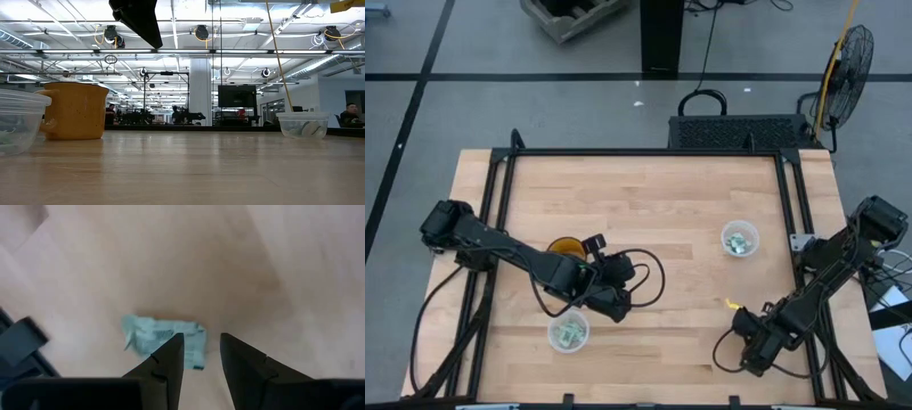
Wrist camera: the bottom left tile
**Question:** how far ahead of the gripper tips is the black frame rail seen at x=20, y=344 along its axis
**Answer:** 3.5 cm

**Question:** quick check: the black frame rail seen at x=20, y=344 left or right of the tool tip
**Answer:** left

